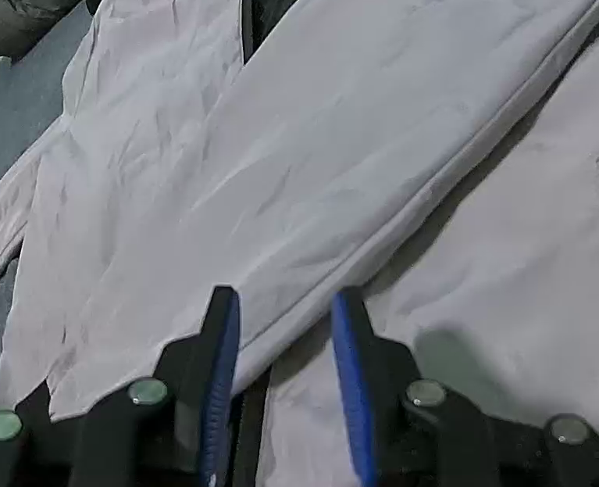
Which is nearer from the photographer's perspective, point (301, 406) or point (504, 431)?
point (504, 431)

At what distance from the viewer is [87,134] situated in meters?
0.374

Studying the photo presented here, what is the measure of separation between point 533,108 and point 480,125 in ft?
0.090

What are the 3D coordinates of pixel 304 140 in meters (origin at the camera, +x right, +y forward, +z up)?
(0.003, 0.223, 0.048)

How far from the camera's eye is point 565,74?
0.546 ft

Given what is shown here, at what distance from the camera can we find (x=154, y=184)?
0.295 m

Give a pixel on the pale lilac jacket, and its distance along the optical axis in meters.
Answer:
[365, 82], 0.215 meters

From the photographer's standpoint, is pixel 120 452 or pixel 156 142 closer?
pixel 120 452

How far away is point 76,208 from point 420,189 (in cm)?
26.6

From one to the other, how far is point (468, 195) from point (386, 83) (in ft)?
0.222

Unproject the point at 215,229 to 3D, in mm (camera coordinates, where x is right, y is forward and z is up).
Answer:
(-42, 241, 7)

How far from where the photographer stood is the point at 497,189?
6.58 inches

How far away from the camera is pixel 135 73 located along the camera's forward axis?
0.370 m

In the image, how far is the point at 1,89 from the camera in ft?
3.056

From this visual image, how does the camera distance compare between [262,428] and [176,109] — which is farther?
[176,109]

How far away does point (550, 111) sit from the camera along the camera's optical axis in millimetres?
166

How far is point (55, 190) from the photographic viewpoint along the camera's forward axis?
36.1 centimetres

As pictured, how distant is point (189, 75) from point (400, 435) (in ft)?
1.015
